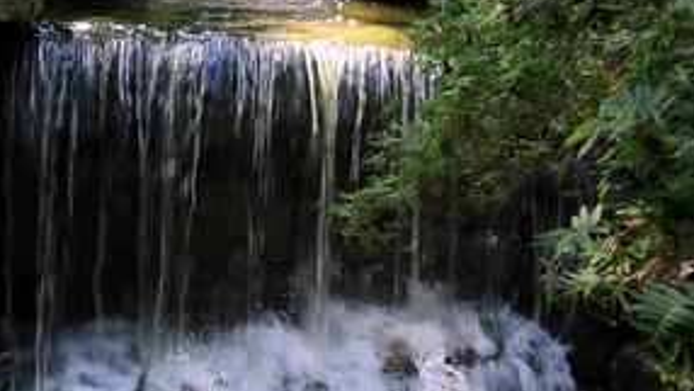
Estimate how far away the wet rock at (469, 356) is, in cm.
716.2
